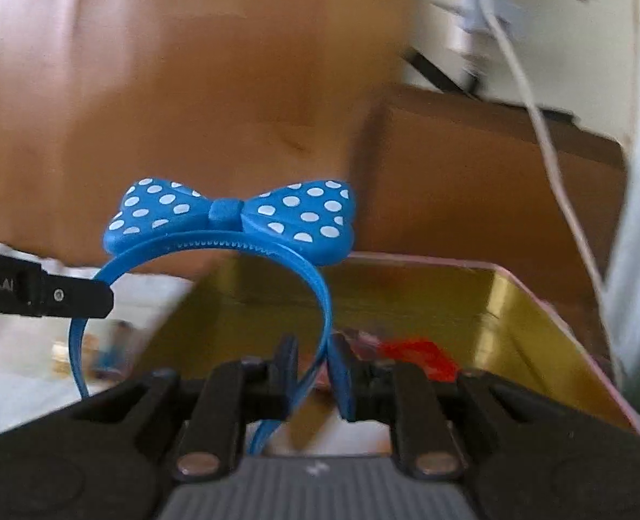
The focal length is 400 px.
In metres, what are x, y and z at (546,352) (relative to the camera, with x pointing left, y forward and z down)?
(-0.193, 0.300, 0.080)

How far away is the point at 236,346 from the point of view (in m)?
0.357

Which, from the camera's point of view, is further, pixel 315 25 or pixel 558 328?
pixel 315 25

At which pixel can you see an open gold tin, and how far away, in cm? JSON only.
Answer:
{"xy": [361, 294], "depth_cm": 42.0}

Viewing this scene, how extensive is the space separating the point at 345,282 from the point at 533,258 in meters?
0.229

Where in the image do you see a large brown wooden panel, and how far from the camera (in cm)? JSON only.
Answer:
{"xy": [172, 67], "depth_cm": 39.2}

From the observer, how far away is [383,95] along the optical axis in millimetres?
392

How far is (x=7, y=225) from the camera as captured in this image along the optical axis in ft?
1.583

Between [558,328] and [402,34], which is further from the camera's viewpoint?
[402,34]

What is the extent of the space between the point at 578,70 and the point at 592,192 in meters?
0.152

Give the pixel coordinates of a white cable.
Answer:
(547, 150)

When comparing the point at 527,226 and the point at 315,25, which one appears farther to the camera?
the point at 527,226

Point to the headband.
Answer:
[232, 216]

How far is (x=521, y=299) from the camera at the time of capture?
359 millimetres

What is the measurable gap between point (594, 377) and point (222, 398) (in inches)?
10.22

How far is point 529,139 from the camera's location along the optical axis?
0.384 m

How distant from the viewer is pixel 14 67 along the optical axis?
0.397m

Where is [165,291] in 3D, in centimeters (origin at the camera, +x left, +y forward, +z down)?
(17.7, 43.9, 3.7)

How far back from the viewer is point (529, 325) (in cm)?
34.0

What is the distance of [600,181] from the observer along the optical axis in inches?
15.62

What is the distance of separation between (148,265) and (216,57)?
271mm
